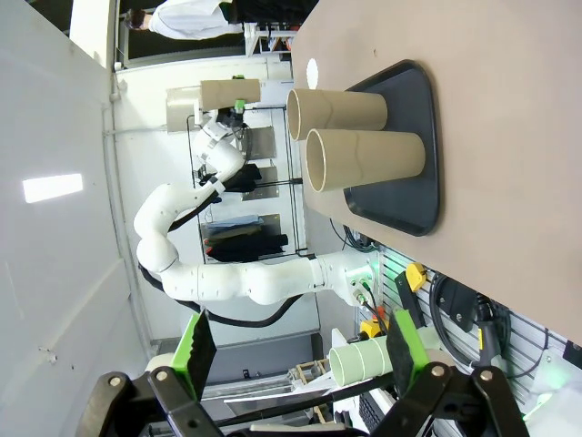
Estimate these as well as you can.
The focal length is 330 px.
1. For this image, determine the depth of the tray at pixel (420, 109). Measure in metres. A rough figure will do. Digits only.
0.4
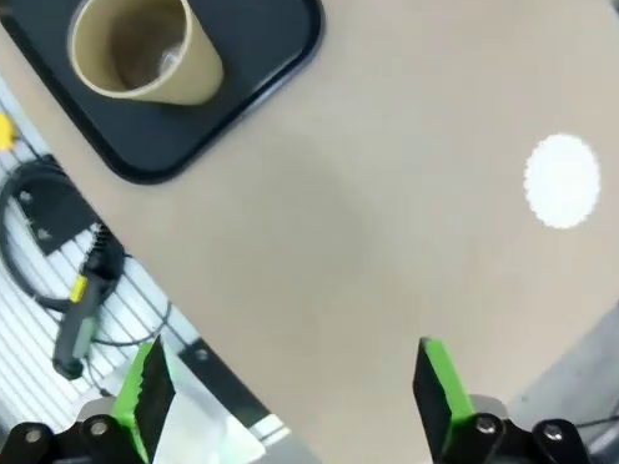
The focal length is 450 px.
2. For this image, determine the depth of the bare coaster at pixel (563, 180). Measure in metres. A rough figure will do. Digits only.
0.4
